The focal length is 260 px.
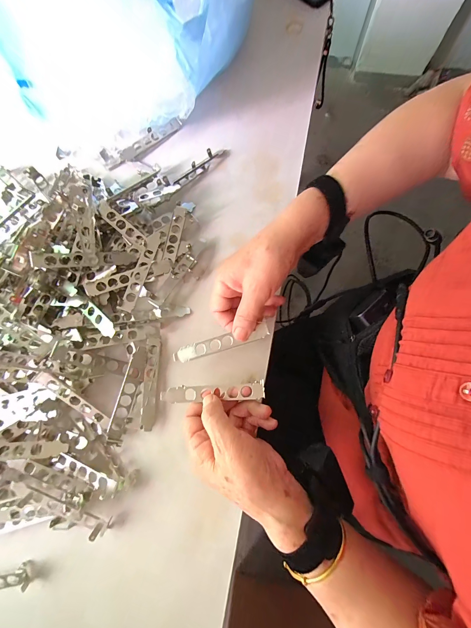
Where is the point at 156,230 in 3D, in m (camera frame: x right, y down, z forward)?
(-0.115, -0.121, 0.374)

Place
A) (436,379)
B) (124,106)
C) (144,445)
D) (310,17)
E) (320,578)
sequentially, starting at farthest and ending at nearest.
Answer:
(310,17) → (124,106) → (144,445) → (320,578) → (436,379)

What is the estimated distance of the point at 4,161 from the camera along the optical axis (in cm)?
42.0

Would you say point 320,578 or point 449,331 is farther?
point 320,578

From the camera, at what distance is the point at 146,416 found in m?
0.325

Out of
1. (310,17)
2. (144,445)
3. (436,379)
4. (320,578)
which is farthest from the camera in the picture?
(310,17)

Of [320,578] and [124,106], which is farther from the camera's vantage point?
[124,106]

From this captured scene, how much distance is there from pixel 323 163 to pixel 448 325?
1030mm

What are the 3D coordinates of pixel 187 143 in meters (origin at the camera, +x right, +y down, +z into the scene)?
(-0.080, -0.286, 0.433)

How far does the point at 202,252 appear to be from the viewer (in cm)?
38.0

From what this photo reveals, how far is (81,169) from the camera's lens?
43.1 centimetres

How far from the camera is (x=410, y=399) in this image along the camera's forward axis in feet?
0.652

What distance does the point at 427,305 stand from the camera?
212mm

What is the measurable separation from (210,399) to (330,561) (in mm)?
173

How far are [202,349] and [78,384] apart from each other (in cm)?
16.6

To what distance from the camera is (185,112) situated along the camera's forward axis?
1.235ft

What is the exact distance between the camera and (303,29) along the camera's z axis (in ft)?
1.608

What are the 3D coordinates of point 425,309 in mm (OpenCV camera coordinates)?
(156, -4, 212)

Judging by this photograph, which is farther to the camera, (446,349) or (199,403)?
(199,403)

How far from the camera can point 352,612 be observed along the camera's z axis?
0.699 ft

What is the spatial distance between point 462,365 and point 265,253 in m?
0.179

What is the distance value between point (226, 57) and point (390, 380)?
49.4 centimetres

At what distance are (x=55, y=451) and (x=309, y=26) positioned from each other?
0.808m
